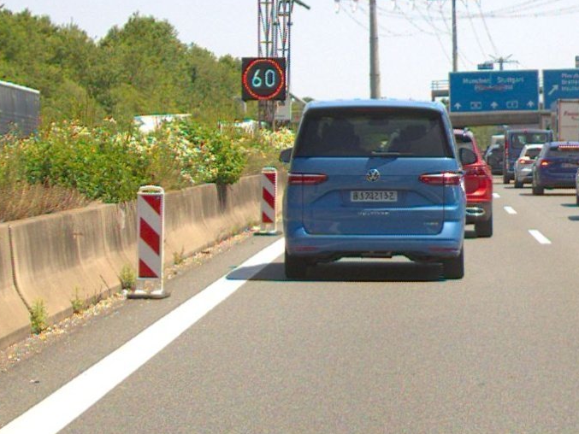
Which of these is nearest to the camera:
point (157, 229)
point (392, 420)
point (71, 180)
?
point (392, 420)

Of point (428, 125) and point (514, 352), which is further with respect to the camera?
point (428, 125)

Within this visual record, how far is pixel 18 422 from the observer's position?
15.1m

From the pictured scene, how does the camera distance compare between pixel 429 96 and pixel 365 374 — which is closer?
pixel 365 374

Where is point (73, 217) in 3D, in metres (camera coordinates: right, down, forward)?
(-1.79, 0.01, 24.47)

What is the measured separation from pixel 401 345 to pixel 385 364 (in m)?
1.66

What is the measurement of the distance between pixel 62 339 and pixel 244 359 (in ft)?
6.91

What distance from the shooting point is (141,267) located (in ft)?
92.4

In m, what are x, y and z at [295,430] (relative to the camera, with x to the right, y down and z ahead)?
(0.03, 1.08, 14.88)

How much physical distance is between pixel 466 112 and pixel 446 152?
1.67 feet

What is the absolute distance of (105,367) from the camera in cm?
1884

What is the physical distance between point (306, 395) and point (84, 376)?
1.96m

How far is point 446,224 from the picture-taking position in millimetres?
29748

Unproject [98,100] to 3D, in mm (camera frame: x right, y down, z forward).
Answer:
(-2254, -1370, 34840)

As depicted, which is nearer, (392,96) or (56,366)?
(56,366)

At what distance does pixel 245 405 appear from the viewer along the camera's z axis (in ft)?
53.2

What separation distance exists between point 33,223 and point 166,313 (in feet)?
8.08

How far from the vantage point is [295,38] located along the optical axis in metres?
75.3

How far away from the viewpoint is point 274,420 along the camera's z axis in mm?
15341

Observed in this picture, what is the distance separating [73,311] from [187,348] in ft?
7.87

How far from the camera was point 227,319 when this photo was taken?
2349 cm

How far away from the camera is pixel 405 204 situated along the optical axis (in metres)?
29.7

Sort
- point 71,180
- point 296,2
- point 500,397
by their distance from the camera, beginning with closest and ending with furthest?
point 500,397 → point 71,180 → point 296,2
